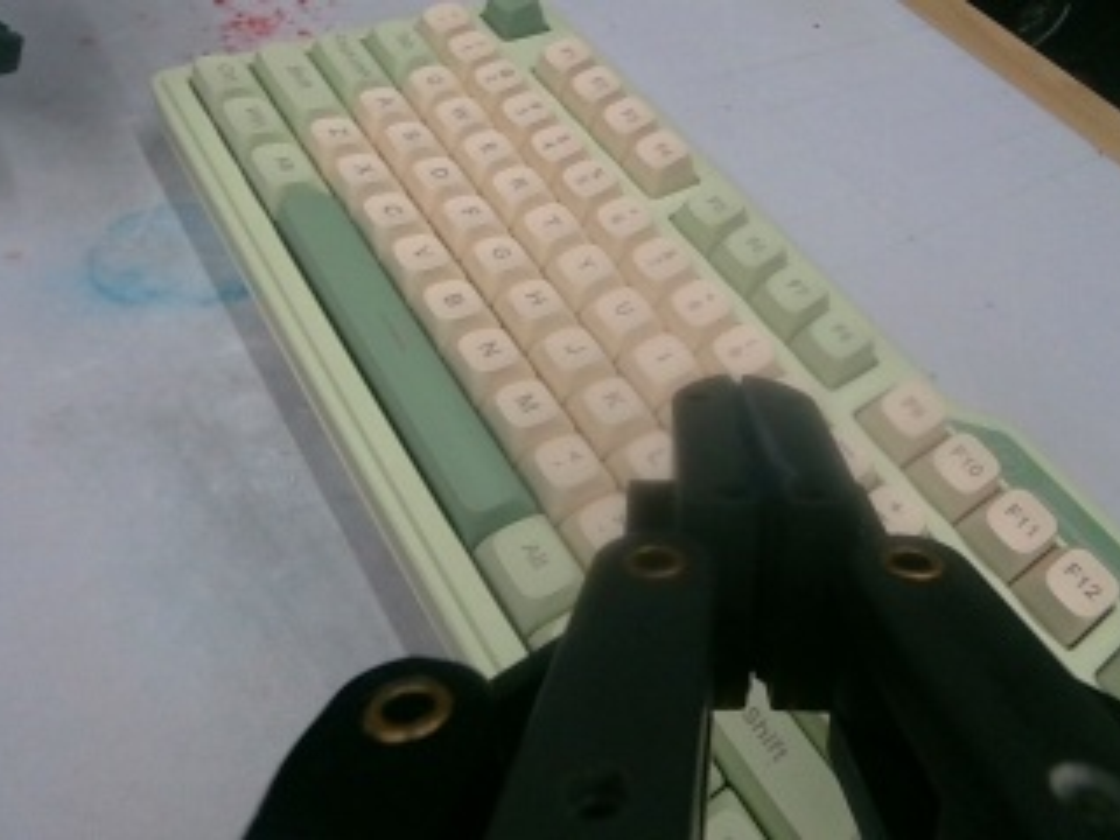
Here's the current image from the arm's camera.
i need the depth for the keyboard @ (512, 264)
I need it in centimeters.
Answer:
I'd estimate 20.9cm.
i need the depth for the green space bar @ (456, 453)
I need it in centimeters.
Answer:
I'd estimate 17.4cm.
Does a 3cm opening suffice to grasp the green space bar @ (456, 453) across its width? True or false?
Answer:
True.
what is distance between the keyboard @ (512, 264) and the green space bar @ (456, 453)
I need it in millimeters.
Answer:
Roughly 61mm in a straight line.
